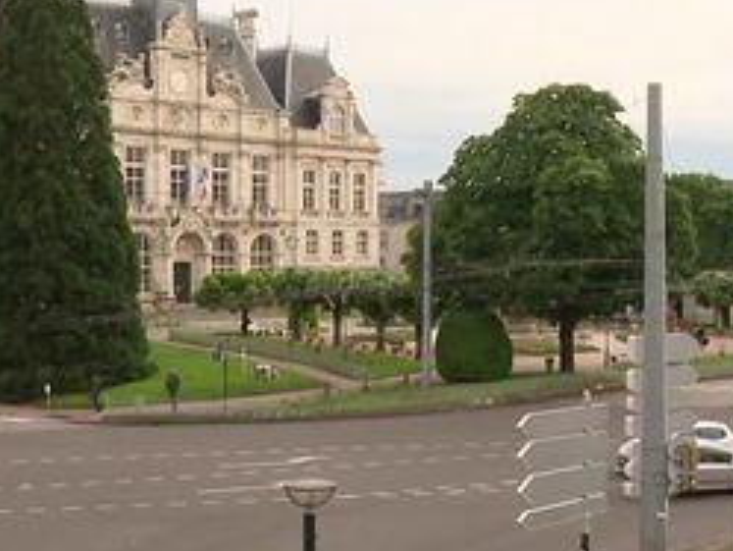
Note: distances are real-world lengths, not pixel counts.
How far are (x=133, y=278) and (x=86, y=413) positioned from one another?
9.53 m

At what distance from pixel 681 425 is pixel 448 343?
1453 inches

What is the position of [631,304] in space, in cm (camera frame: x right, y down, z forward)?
(1049, 117, 5031)

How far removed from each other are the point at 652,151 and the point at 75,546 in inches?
597

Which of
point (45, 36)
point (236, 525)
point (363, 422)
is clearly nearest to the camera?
point (236, 525)

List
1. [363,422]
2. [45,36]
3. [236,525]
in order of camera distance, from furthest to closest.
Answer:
1. [45,36]
2. [363,422]
3. [236,525]

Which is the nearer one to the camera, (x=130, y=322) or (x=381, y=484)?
(x=381, y=484)

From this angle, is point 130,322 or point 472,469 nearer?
point 472,469

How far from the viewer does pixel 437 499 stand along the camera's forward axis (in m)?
29.8

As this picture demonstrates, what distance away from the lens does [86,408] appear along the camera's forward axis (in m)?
53.3

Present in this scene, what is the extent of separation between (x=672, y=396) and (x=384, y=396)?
1356 inches

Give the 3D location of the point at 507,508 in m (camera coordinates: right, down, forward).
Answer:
(3.17, 5.22, 28.48)

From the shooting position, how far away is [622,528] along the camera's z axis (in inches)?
1007

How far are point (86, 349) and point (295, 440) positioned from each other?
17.0 metres

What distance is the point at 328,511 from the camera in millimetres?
28542

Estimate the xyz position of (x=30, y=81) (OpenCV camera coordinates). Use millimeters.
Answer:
(-14073, -8144, 55070)

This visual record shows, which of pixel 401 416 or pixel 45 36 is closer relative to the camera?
pixel 401 416

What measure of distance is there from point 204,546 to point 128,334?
108 ft

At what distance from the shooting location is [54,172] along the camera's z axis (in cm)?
5515

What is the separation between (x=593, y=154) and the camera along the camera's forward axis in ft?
172

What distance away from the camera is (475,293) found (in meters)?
52.7

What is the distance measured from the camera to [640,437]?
16.4m

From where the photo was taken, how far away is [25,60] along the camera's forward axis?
180ft
